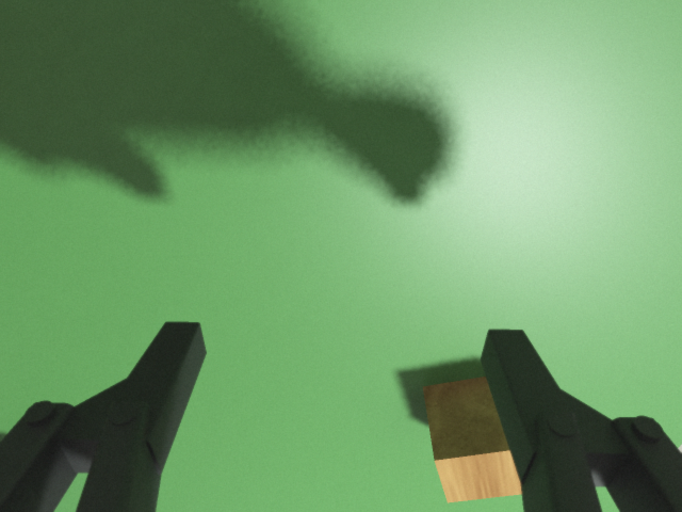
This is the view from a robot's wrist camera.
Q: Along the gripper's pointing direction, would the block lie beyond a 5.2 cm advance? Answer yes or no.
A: no
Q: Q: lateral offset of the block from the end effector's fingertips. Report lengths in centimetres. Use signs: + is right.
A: 4.6
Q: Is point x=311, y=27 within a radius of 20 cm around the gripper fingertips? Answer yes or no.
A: yes
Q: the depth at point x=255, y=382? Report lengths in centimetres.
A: 18.7
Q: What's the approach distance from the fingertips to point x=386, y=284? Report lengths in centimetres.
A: 4.7
